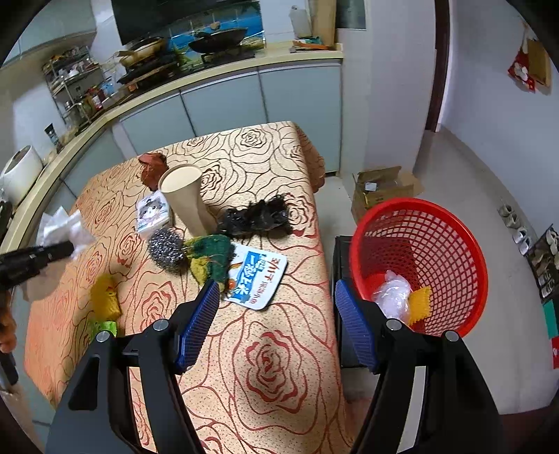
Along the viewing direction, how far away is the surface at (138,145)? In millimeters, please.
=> 899mm
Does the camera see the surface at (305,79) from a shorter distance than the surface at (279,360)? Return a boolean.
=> False
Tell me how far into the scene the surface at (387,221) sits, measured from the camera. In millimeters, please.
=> 284mm
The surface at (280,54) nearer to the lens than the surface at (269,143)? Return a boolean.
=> False
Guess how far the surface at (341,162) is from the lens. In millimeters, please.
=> 1177mm
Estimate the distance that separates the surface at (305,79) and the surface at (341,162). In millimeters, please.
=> 535mm
